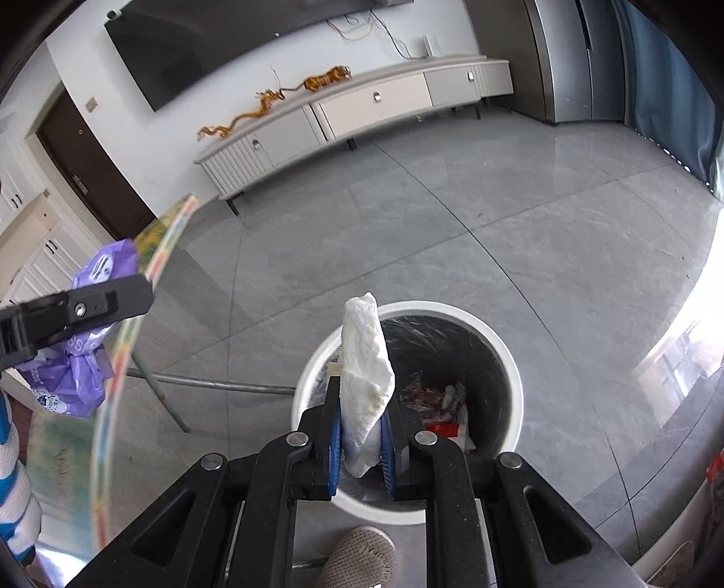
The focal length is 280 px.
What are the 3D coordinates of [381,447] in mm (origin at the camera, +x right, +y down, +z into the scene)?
(8, 46, 90)

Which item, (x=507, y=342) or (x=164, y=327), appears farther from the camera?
(x=164, y=327)

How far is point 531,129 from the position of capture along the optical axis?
1.022m

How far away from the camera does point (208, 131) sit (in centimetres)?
108.8

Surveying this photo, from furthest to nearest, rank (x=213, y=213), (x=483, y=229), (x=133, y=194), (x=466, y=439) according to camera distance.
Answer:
(x=133, y=194), (x=213, y=213), (x=483, y=229), (x=466, y=439)

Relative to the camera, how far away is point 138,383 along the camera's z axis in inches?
34.66

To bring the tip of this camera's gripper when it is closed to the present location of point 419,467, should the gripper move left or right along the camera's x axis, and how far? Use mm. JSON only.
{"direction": "right", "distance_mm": 18}

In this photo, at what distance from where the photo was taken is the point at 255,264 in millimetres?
1004

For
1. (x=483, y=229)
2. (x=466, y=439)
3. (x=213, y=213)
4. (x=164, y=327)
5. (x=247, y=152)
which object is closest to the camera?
(x=466, y=439)

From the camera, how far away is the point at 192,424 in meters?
0.672

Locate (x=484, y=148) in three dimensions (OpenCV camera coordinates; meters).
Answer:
(0.580, -0.761, 1.006)

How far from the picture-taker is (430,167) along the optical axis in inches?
40.09

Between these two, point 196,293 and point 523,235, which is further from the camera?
point 196,293

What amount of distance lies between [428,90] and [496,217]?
0.922 metres

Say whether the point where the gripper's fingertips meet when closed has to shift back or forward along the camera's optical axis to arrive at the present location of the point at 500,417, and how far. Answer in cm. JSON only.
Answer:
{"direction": "forward", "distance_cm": 13.1}

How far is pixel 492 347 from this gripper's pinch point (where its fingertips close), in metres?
0.207

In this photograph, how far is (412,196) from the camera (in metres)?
0.931

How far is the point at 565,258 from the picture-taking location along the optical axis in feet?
1.912

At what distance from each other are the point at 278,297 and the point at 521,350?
2.274ft

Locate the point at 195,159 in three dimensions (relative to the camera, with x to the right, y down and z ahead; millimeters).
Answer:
(-828, -797, 1088)

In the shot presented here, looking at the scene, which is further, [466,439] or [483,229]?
[483,229]

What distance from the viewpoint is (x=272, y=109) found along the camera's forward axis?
1113 mm

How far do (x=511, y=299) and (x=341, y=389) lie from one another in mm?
607

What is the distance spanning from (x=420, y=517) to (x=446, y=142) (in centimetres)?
144.4

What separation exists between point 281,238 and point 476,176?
2.623ft

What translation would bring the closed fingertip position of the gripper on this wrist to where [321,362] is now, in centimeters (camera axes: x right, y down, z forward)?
(-4.5, 2.1, 20.8)

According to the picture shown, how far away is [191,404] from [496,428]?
2.677 feet
